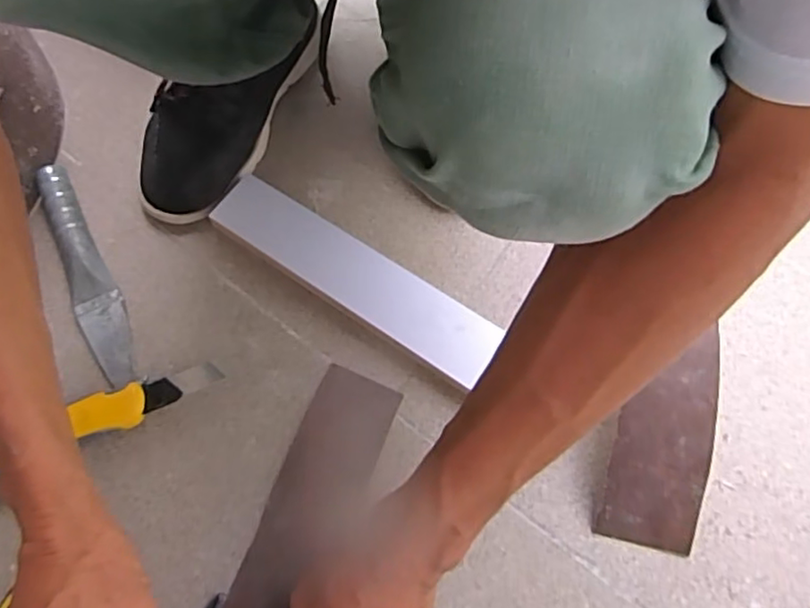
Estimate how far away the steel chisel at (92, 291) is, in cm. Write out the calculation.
Opposite edges: (43, 167), (129, 383)
Actual span ≈ 18.4 cm
Span in the image = √((129 − 43)² + (383 − 167)²) = 232 px
Focal length ≈ 610 px
Depth = focal length × actual span / span in the image = 610 × 18.4 / 232 = 48.4 cm
